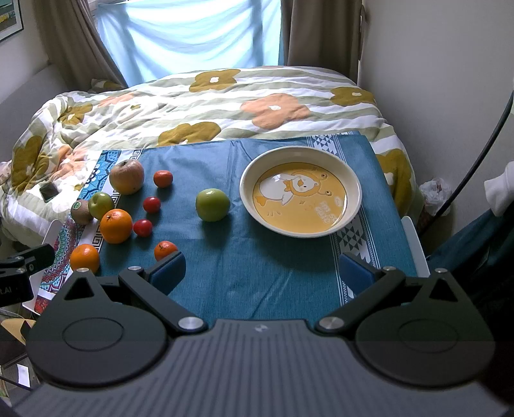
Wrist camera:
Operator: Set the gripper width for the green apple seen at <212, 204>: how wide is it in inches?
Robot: 2.1
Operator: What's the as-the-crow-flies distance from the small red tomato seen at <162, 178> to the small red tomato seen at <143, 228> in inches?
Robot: 4.3
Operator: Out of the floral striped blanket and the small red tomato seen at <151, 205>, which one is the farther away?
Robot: floral striped blanket
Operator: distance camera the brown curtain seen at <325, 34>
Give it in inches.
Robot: 48.1
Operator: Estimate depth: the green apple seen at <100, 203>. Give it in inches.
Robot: 14.2
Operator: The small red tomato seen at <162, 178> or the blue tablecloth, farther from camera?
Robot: small red tomato
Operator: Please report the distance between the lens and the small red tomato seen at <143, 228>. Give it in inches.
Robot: 13.9
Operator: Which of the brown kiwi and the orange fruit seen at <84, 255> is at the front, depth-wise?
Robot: orange fruit
